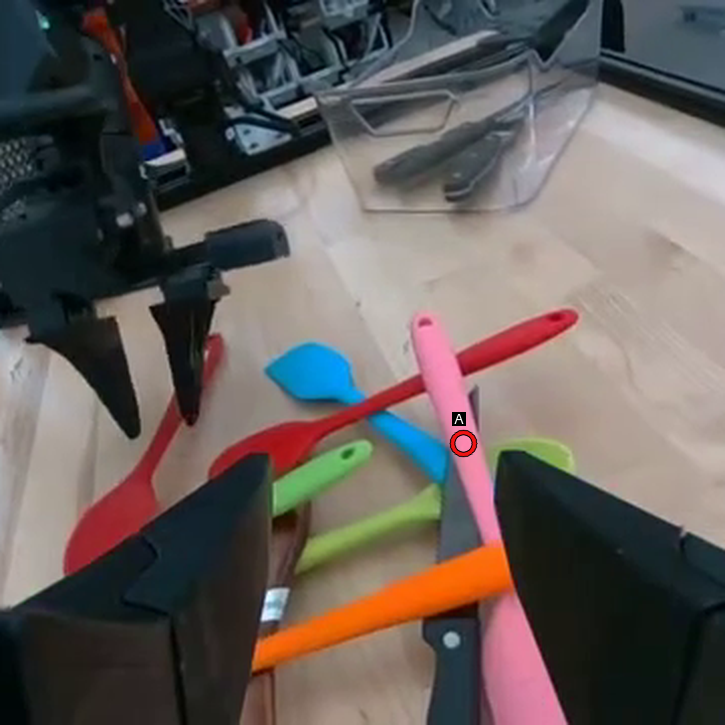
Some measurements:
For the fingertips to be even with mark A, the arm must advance 15.1 cm.
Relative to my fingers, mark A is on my right.
